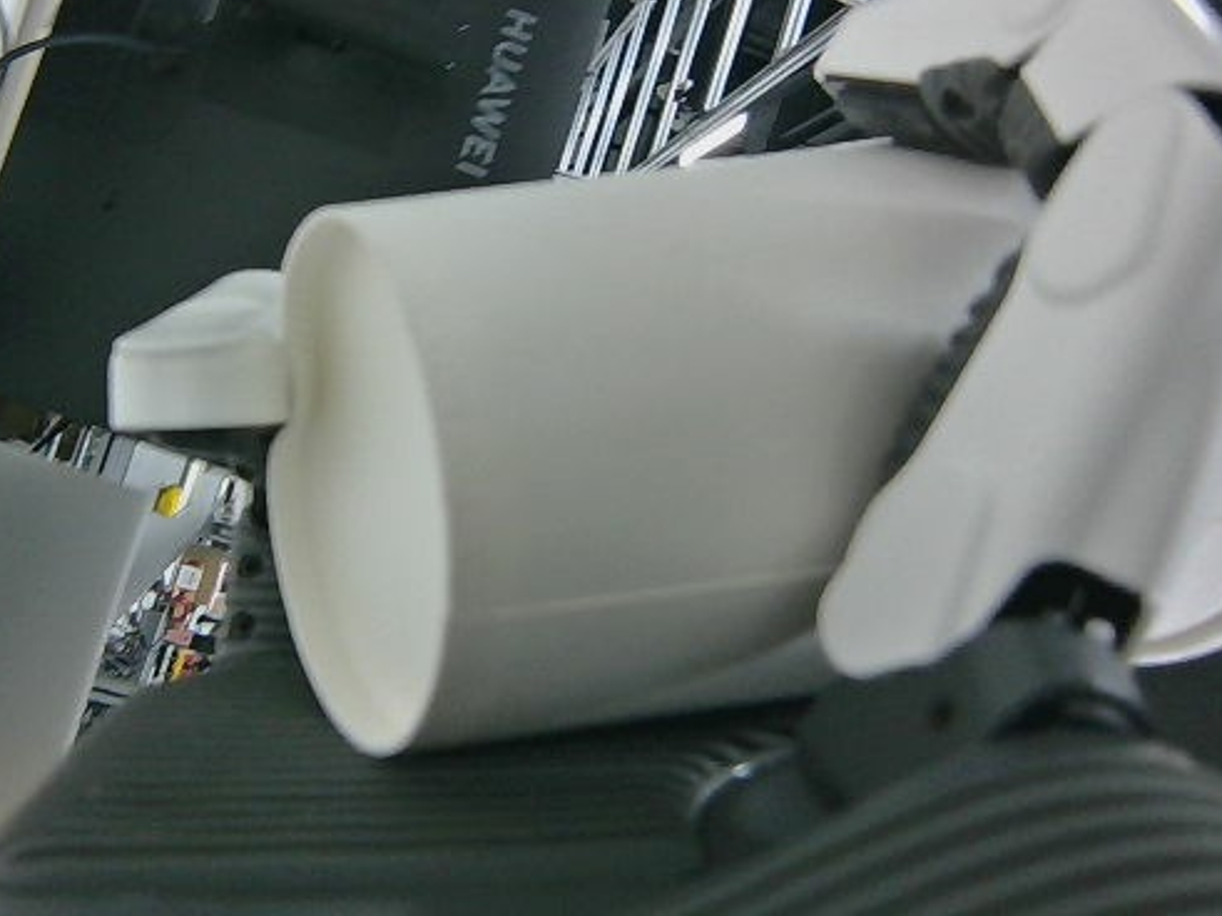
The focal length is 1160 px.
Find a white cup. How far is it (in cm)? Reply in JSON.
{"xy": [576, 461], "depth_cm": 10.5}
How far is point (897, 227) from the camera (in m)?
0.12
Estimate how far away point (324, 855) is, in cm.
9.6
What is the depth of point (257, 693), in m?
0.12
